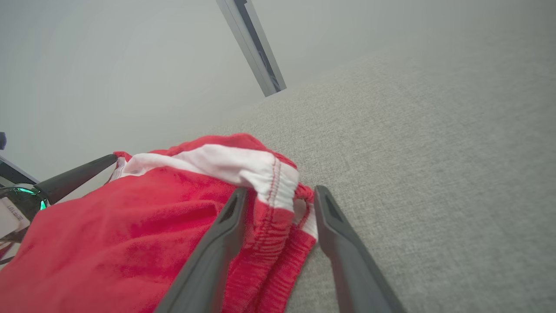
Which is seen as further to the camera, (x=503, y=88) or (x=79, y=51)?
(x=79, y=51)

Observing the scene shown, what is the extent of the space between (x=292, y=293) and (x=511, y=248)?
9.2 centimetres

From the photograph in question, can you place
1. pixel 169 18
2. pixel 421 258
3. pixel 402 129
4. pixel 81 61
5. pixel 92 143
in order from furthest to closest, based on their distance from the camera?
pixel 92 143
pixel 81 61
pixel 169 18
pixel 402 129
pixel 421 258

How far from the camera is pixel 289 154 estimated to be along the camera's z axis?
0.174 metres

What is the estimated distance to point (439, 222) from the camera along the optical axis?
0.315 feet

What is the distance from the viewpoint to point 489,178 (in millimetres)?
101

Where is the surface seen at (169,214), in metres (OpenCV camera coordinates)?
(-0.064, 0.024, 0.125)

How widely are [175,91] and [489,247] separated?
693 mm

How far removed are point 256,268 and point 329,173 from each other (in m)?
0.075

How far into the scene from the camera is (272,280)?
10.6cm

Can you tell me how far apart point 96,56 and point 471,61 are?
0.759 m

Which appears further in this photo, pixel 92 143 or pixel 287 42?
pixel 92 143

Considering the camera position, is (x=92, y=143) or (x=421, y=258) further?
(x=92, y=143)

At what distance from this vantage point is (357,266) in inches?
2.60

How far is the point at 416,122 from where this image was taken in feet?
0.478

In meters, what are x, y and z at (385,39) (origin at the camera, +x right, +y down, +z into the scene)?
(0.269, -0.333, 0.525)

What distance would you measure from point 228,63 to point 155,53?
184 mm

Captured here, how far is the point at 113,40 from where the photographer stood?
1.687 ft

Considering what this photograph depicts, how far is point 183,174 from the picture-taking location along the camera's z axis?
0.142 metres

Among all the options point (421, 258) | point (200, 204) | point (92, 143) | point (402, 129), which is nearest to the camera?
point (421, 258)

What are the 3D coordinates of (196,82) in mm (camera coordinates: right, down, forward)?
(-225, -251, 590)

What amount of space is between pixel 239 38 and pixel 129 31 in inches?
10.46

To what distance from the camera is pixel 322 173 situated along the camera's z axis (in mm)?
144
